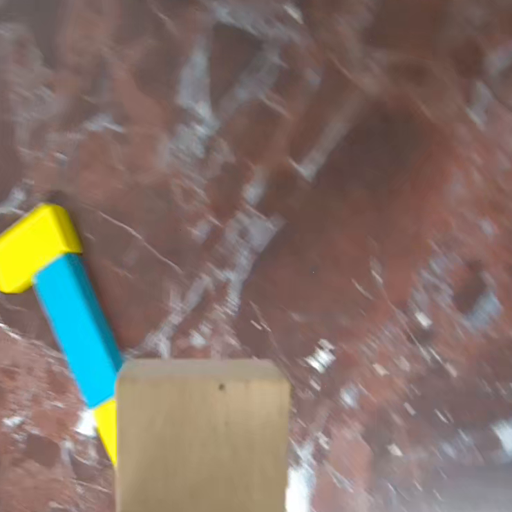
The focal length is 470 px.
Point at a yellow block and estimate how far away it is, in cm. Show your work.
Position in the image: (38, 240)
Edge pixels: (14, 224), (43, 267)
Size in pixels = sqrt((43 - 14)**2 + (267 - 224)**2) = 52 px
Physical size ~ 3.4 cm
Depth = focal length * physical size / size in pixels = 470 * 3.4 / 52 = 30.7 cm
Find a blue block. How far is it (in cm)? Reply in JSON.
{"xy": [83, 335], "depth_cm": 29.0}
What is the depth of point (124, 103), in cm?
28.5
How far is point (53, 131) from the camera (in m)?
0.31
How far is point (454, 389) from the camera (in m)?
0.22
